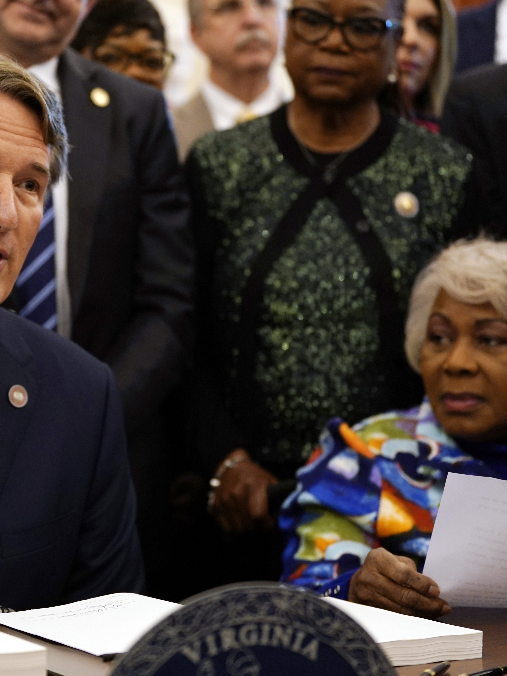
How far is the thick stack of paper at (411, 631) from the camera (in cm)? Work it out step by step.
Edges: (321, 598), (482, 633)
Physical span: about 25.8 cm
Apparent span = sqrt((482 - 321)^2 + (633 - 598)^2) = 165 px
Focal length: about 1090 px
Distance from the camera = focal length * physical span / apparent span = 1090 * 25.8 / 165 = 170.4 cm
